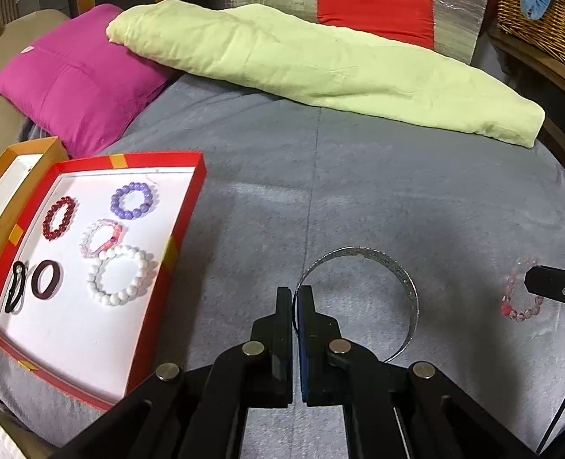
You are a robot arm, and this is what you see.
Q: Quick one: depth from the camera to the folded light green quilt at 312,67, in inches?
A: 14.7 in
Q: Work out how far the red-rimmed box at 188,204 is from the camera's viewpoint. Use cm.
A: 25.3 cm
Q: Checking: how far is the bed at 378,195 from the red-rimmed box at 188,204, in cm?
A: 20.5 cm
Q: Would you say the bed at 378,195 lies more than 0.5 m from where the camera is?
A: no
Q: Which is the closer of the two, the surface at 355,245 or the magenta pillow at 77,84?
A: the surface at 355,245
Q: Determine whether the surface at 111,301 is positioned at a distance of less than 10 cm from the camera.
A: no
